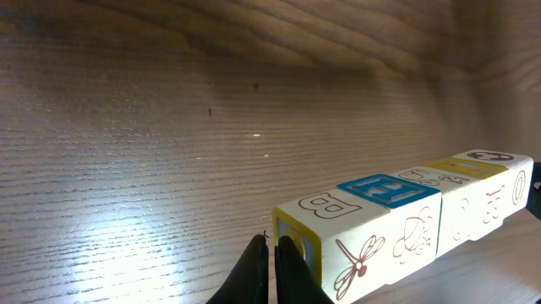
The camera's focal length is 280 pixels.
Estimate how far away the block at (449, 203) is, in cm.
12.6
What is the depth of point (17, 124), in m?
0.135
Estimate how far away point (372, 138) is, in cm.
26.3
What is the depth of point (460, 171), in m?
0.139
